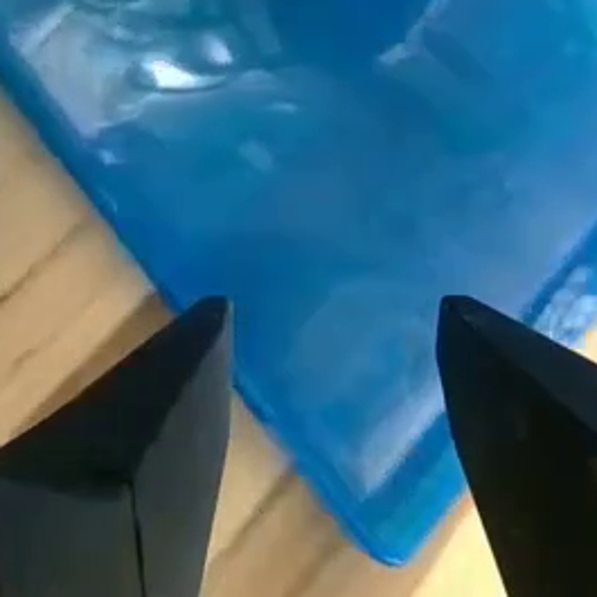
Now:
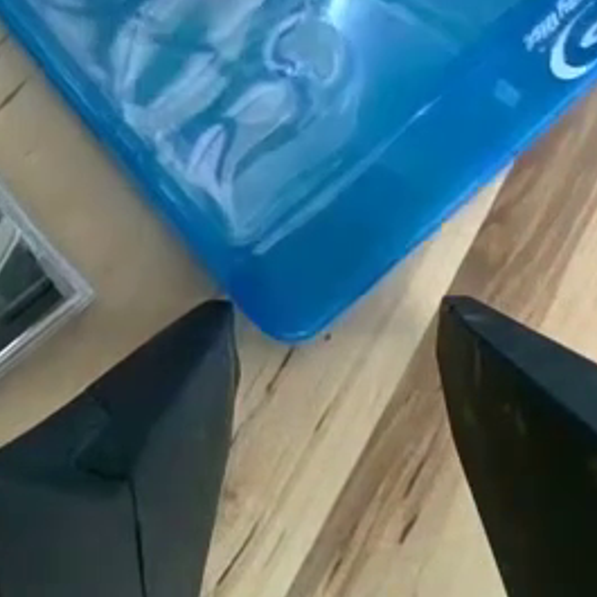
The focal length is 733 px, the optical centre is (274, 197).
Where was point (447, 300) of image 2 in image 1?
on the gripper
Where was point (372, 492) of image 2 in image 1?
hidden
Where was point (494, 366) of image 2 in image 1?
on the gripper
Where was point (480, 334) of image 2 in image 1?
on the gripper
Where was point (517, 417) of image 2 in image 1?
on the gripper
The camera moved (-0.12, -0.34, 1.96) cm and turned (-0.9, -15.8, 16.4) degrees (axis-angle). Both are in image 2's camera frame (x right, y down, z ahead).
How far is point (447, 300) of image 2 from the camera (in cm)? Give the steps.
Match in image 1: it moves with the camera, so can't triangulate
Depth ~ 10.5 cm
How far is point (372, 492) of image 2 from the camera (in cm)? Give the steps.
Match in image 1: hidden, so can't triangulate
Depth ~ 10.6 cm
